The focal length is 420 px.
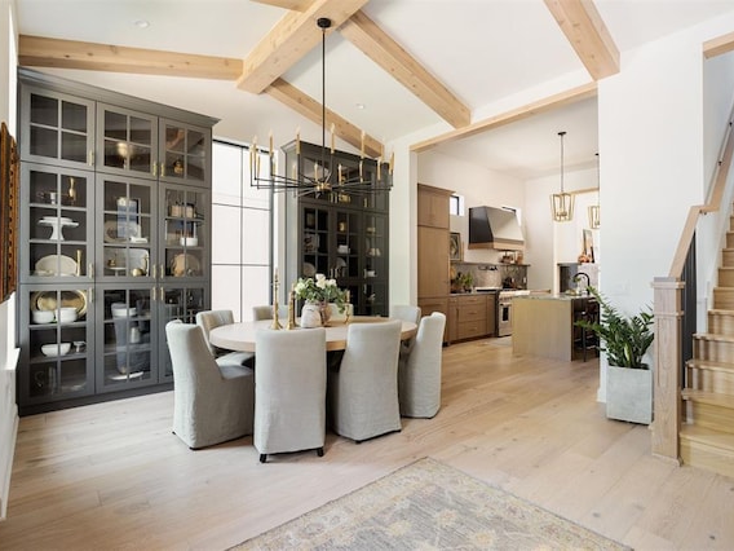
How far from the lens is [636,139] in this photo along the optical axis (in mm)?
3567

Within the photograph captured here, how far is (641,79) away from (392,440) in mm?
3626

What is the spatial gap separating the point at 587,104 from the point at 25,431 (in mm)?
6507

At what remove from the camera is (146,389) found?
159 inches

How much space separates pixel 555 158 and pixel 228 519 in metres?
7.47

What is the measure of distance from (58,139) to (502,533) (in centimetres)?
434

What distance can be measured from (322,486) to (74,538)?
1146 millimetres

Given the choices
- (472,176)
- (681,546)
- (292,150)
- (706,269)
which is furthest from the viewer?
(472,176)

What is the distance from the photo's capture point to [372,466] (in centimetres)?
254

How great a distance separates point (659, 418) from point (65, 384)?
4566mm

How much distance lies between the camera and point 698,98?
3246 mm

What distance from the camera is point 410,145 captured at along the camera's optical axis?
583 cm

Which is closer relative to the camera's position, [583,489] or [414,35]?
[583,489]

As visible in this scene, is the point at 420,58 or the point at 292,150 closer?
the point at 420,58

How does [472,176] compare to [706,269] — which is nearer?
[706,269]

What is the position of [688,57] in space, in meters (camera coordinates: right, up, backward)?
(2.57, 1.74, -3.30)

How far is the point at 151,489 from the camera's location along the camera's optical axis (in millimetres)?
2300

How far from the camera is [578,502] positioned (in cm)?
213

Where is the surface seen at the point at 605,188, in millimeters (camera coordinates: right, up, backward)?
(2176, 795, -3768)

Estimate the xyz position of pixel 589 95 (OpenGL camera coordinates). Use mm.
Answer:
(2151, 1737, -3986)

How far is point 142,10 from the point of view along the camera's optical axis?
3.36 metres

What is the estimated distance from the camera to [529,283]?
8.95 m

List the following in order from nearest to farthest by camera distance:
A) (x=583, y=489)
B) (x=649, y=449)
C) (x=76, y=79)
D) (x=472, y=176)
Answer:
1. (x=583, y=489)
2. (x=649, y=449)
3. (x=76, y=79)
4. (x=472, y=176)
